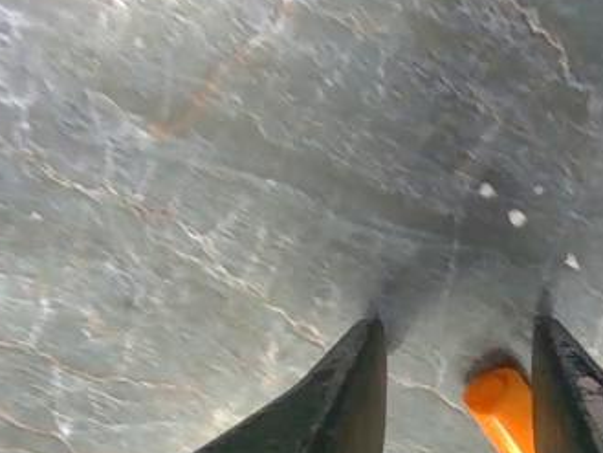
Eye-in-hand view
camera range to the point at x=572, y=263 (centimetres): 13.6
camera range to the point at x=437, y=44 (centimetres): 12.3
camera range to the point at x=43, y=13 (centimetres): 13.4
